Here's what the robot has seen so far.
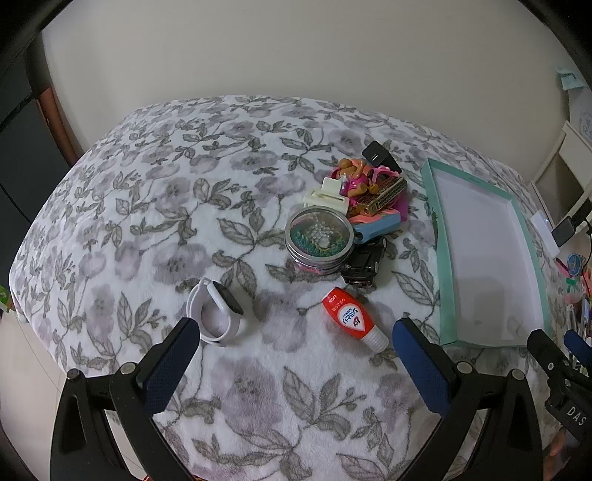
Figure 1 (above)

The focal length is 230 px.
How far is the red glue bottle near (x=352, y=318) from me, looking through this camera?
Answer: I'd say 195 mm.
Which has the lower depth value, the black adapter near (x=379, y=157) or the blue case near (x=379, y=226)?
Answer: The blue case, it seems.
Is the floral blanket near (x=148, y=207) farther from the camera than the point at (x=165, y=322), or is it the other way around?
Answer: The floral blanket near (x=148, y=207), by depth.
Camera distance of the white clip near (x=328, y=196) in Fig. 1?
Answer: Depth: 272 mm.
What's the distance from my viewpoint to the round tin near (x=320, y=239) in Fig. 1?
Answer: I'd estimate 226 mm.
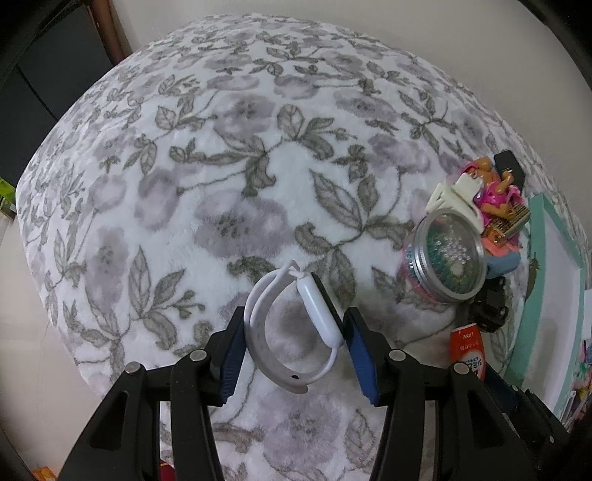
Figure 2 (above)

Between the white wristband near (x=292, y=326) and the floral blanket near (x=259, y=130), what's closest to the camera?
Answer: The white wristband sits closer.
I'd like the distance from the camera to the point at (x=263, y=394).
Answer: It's roughly 134 mm from the lens.
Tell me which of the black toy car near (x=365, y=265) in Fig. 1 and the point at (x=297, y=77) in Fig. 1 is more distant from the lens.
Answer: That's the point at (x=297, y=77) in Fig. 1.
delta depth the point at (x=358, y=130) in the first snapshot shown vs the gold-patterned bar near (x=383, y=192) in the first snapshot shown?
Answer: The point at (x=358, y=130) in the first snapshot shown is 144 mm farther back.
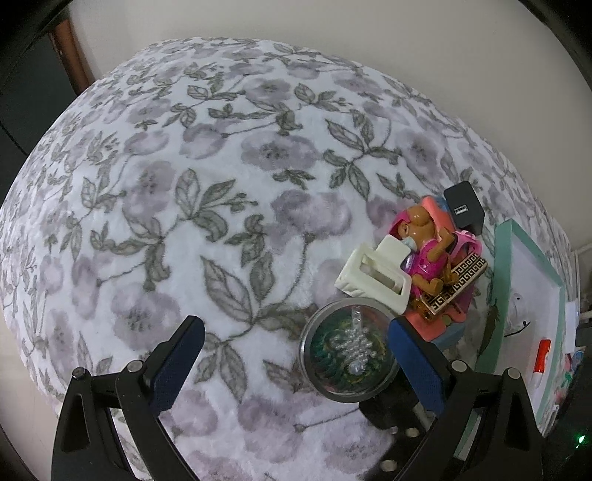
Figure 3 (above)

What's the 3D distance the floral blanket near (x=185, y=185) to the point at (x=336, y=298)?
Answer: 166 mm
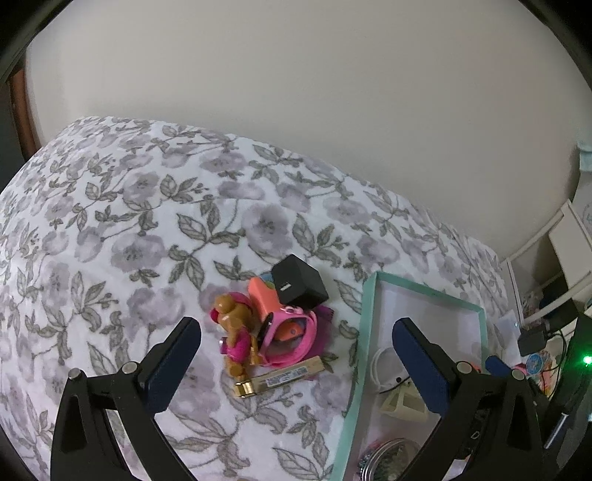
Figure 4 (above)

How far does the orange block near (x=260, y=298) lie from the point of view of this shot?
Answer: It's roughly 216 mm from the lens.
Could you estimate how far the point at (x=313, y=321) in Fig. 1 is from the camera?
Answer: I'd say 212 mm.
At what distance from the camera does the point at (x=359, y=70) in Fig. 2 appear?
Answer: Its depth is about 233 mm.
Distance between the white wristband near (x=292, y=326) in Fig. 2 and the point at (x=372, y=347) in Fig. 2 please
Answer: Close to 75 mm.
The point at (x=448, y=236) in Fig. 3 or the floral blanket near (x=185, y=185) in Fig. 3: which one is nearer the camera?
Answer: the point at (x=448, y=236) in Fig. 3
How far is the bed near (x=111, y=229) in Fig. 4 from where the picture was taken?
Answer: About 227 mm from the camera.
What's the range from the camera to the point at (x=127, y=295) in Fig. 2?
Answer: The depth is 146 mm.
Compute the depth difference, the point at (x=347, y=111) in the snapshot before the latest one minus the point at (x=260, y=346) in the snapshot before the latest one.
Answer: The point at (x=347, y=111) in the snapshot before the latest one sits 84 mm further back.
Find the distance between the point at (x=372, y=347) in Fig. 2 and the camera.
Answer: That's 81 mm.
